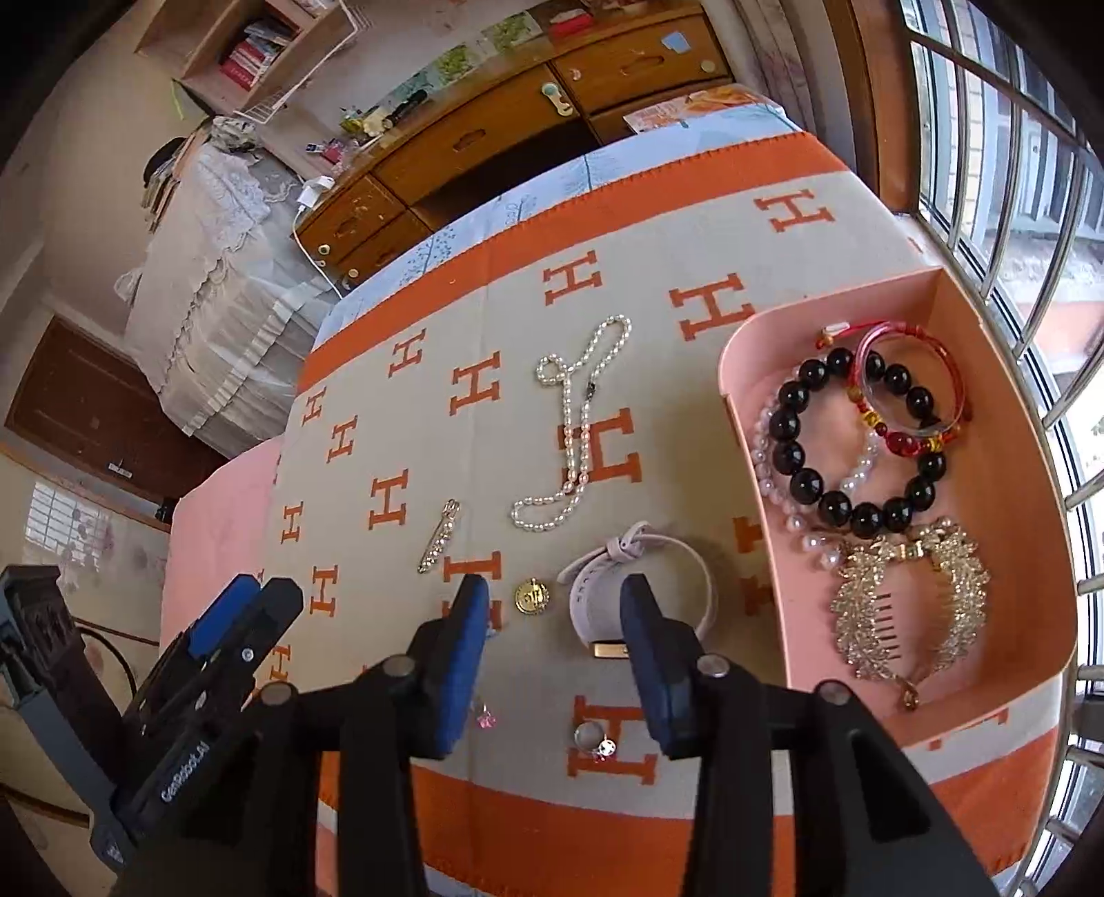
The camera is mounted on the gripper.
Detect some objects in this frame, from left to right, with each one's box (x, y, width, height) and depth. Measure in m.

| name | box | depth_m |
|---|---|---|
| pearl necklace | [510, 315, 121, 217] | 0.269 |
| gold round pendant | [514, 578, 37, 37] | 0.218 |
| white wristwatch | [557, 522, 159, 125] | 0.200 |
| silver ring | [573, 720, 34, 33] | 0.177 |
| black bead bracelet | [768, 347, 179, 192] | 0.141 |

